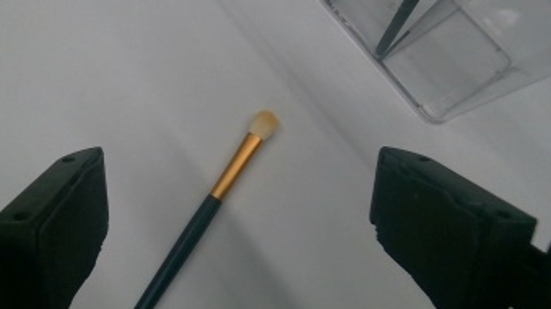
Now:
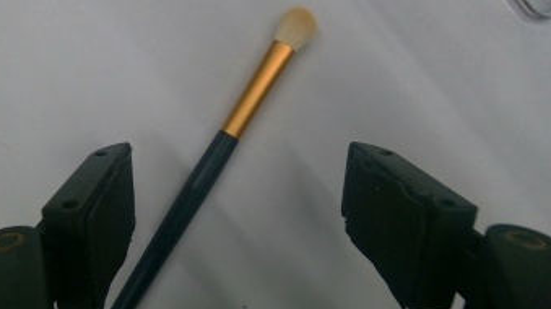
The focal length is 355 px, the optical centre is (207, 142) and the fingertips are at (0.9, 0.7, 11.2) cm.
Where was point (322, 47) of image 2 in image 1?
[283, 138]
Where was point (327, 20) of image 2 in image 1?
[286, 119]
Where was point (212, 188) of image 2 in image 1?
[201, 239]
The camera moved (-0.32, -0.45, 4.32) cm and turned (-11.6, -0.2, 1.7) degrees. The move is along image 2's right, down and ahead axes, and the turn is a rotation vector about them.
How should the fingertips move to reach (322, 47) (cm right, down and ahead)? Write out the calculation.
Same point in image 1: (283, 138)
Lens distortion: small
Without the rotation = (283, 138) rotated by (11.6, 0.2, -1.7) degrees = (285, 63)
Disparity in x = 285 − 322 = -37 px
Pixels from centre = 285 − 207 = 78 px
Depth = (focal length × move right − pixels from centre × move ahead) ÷ disparity = (355 × (-0.32) − 78 × 4.32) ÷ (-37) = (-113.6 − 336.96) ÷ (-37) = -450.56 ÷ (-37) = 12.2 cm
Right of the camera = (x − centre x) × depth ÷ focal length = (322 − 207) × 12.2 ÷ 355 = 4.0 cm
Down from the camera = (y − centre y) × depth ÷ focal length = (47 − 142) × 12.2 ÷ 355 = -3.3 cm
Offset = (right, down, depth) − fingertips = (4.0, -3.3, 12.2) − (0.9, 0.7, 11.2) = (3.1, -4.0, 1.0) cm
Between the fingers? no
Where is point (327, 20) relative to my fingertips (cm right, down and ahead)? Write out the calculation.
Same point in image 1: (286, 119)
Lens distortion: small
Without the rotation = (286, 119) rotated by (11.6, 0.2, -1.7) degrees = (288, 42)
Disparity in x = 288 − 327 = -39 px
Pixels from centre = 288 − 207 = 81 px
Depth = (focal length × move right − pixels from centre × move ahead) ÷ disparity = (355 × (-0.32) − 81 × 4.32) ÷ (-39) = (-113.6 − 349.92) ÷ (-39) = -463.52 ÷ (-39) = 11.9 cm
Right of the camera = (x − centre x) × depth ÷ focal length = (327 − 207) × 11.9 ÷ 355 = 4.0 cm
Down from the camera = (y − centre y) × depth ÷ focal length = (20 − 142) × 11.9 ÷ 355 = -4.1 cm
Offset = (right, down, depth) − fingertips = (4.0, -4.1, 11.9) − (0.9, 0.7, 11.2) = (3.1, -4.8, 0.7) cm
Between the fingers? no
